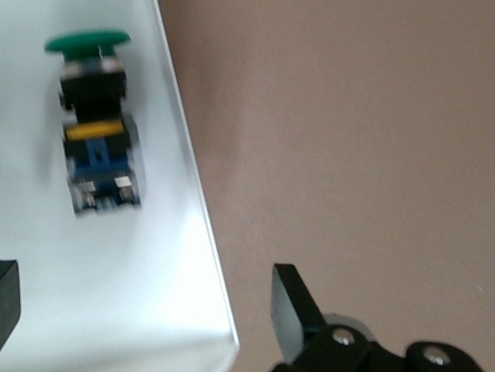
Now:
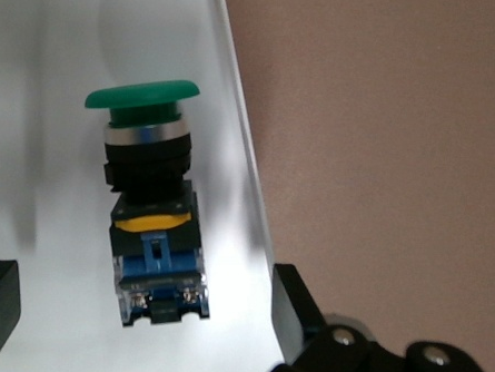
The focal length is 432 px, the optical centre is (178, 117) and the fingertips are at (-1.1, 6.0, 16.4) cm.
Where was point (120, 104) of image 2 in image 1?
[69, 45]
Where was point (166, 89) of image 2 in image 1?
[104, 36]
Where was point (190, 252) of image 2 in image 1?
[124, 154]
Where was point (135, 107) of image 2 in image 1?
[79, 48]
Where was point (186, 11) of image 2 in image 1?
out of view
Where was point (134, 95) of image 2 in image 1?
[80, 41]
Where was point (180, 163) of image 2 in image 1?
[116, 90]
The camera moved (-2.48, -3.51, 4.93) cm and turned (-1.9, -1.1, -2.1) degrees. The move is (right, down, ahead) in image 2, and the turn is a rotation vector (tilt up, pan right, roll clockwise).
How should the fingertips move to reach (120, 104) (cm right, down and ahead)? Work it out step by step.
Match in image 1: (69, 45)
Lens distortion: small
With the camera's turn undone = (69, 45) rotated by (1.9, 1.1, 2.1) degrees = (80, 27)
Shift in y = 27 − 104 = -77 px
Pixels from centre = 27 − 117 = -90 px
Depth = (focal length × move down − pixels from centre × move ahead) / shift = (432 × (-3.51) − (-90) × 4.93) / (-77) = (-1516.32 − (-443.7)) / (-77) = -1072.62 / (-77) = 13.9 cm
Right of the camera = (x − centre x) × depth / focal length = (120 − 178) × 13.9 / 432 = -1.9 cm
Down from the camera = (y − centre y) × depth / focal length = (104 − 117) × 13.9 / 432 = -0.4 cm
From the fingertips = (right, down, depth) − fingertips = (-1.9, -0.4, 13.9) − (-1.1, 6.0, 16.4) = (-0.8, -6.4, -2.5) cm
Would closing now pinch that exact spot? no
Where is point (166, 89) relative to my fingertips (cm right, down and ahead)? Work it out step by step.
Match in image 1: (104, 36)
Lens distortion: small
With the camera's turn undone = (104, 36) rotated by (1.9, 1.1, 2.1) degrees = (115, 19)
Shift in y = 19 − 89 = -70 px
Pixels from centre = 19 − 117 = -98 px
Depth = (focal length × move down − pixels from centre × move ahead) / shift = (432 × (-3.51) − (-98) × 4.93) / (-70) = (-1516.32 − (-483.14)) / (-70) = -1033.18 / (-70) = 14.8 cm
Right of the camera = (x − centre x) × depth / focal length = (166 − 178) × 14.8 / 432 = -0.4 cm
Down from the camera = (y − centre y) × depth / focal length = (89 − 117) × 14.8 / 432 = -1.0 cm
From the fingertips = (right, down, depth) − fingertips = (-0.4, -1.0, 14.8) − (-1.1, 6.0, 16.4) = (0.7, -7.0, -1.6) cm
Would closing now pinch that exact spot? no
